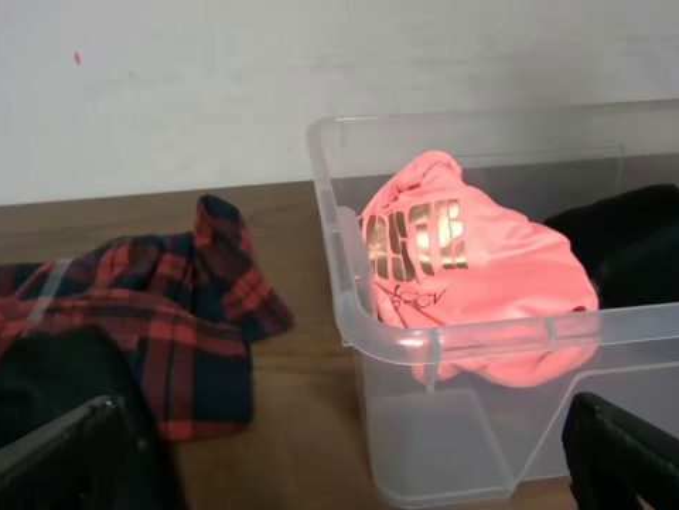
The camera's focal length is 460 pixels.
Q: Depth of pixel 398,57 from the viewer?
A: 22.2 inches
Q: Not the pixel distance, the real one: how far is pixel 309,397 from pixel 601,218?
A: 11.7 inches
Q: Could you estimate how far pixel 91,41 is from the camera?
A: 20.3 inches
